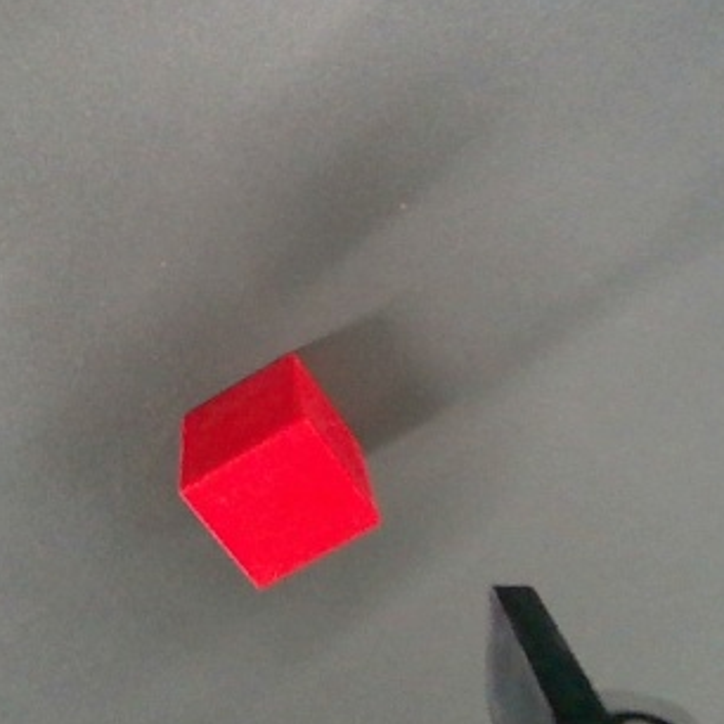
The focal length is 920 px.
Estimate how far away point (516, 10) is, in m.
0.21
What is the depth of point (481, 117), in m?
0.22
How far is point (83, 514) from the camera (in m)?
0.26
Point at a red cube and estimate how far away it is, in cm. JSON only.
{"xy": [273, 469], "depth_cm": 21.0}
